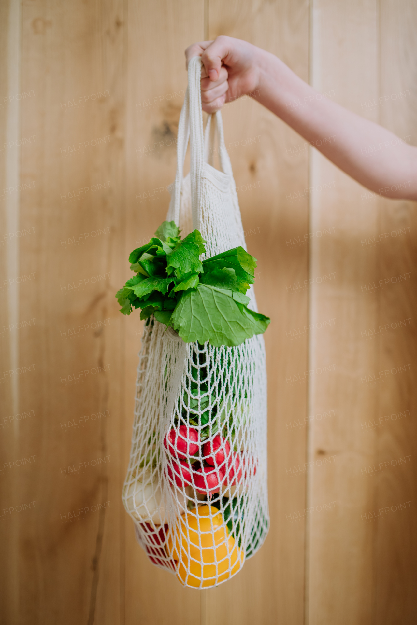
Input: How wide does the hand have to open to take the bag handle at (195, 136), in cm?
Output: 1.8
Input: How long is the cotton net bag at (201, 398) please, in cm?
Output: 67.5
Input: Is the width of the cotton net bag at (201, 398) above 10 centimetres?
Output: Yep
